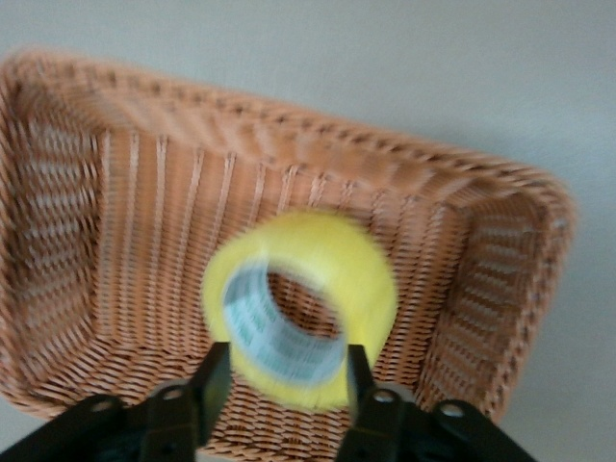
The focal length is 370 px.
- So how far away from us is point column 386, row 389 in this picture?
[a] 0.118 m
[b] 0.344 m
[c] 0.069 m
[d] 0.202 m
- a
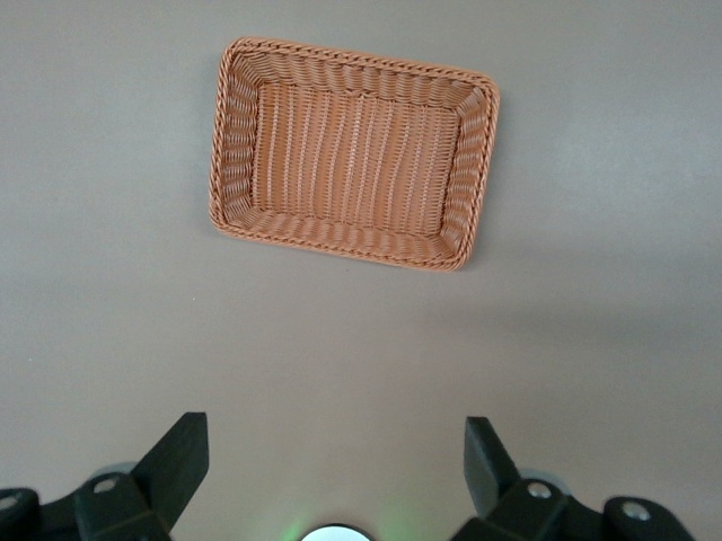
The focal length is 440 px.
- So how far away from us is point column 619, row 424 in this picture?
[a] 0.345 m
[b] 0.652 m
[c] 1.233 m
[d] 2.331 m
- b
